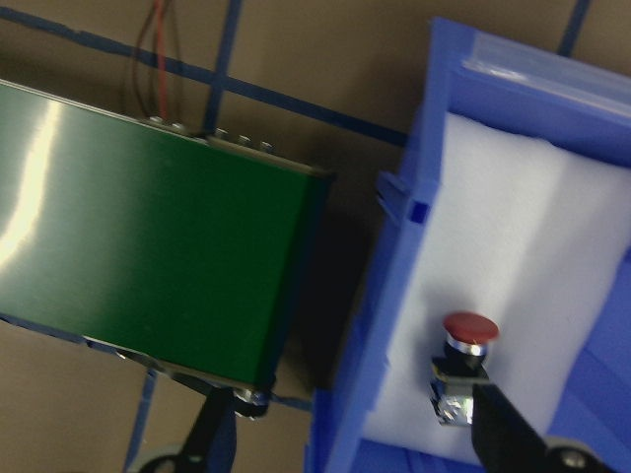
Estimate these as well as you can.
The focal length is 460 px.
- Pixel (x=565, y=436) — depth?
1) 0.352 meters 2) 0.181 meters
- 1) 0.352 meters
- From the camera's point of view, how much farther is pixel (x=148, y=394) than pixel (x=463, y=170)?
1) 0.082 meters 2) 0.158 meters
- 1) 0.082 meters
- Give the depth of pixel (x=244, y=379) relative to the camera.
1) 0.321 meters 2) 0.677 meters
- 1) 0.321 meters
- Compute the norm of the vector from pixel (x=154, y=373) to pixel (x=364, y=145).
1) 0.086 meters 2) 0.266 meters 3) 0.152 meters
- 2) 0.266 meters
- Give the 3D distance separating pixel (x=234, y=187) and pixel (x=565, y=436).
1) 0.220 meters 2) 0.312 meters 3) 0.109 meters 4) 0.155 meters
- 2) 0.312 meters
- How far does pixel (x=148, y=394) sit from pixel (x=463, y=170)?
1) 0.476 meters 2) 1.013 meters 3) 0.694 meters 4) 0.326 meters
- 4) 0.326 meters
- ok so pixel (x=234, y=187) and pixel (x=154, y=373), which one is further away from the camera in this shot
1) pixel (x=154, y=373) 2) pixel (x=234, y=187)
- 1) pixel (x=154, y=373)
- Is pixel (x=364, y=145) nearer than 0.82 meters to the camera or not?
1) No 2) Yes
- 2) Yes
